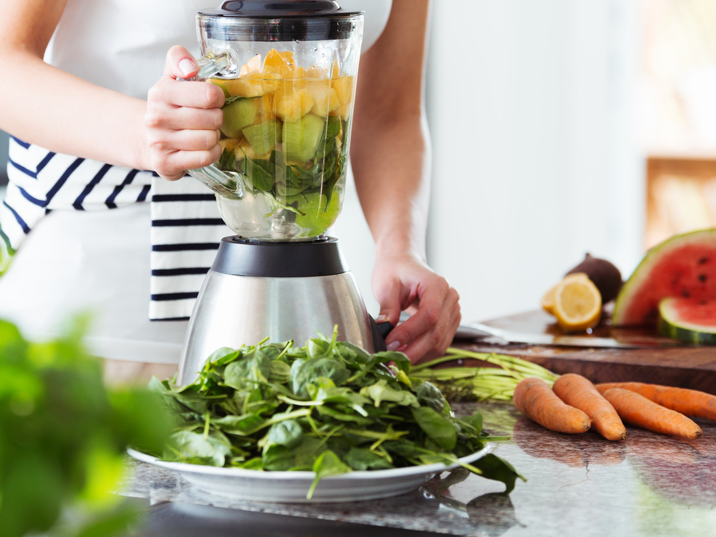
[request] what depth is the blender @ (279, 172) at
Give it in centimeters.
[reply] 119.9
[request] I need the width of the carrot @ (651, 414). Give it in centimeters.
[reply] 2.7
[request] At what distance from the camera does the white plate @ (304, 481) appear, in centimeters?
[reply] 106.2
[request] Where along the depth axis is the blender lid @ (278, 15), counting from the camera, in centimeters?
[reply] 117.7
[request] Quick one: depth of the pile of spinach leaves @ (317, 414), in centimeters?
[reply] 108.1
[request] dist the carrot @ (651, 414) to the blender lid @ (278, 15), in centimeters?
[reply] 52.9
